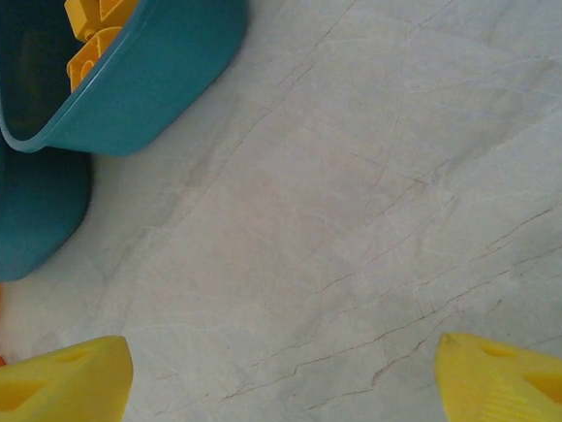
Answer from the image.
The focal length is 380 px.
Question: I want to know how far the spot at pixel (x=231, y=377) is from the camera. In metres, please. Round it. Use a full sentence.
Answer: The distance from the camera to the spot at pixel (x=231, y=377) is 0.19 m.

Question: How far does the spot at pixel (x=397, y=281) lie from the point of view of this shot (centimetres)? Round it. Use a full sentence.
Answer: Along the camera's viewing axis, the spot at pixel (x=397, y=281) is 15 cm out.

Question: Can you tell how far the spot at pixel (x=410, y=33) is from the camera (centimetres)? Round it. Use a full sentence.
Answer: From the lens, the spot at pixel (x=410, y=33) is about 15 cm away.

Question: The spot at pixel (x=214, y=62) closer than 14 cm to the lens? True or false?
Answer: False

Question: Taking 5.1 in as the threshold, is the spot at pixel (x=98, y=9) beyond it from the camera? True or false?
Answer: True

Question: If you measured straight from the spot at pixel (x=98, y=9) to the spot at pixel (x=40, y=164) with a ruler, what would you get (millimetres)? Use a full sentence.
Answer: A straight line from the spot at pixel (x=98, y=9) to the spot at pixel (x=40, y=164) would be 115 mm long.

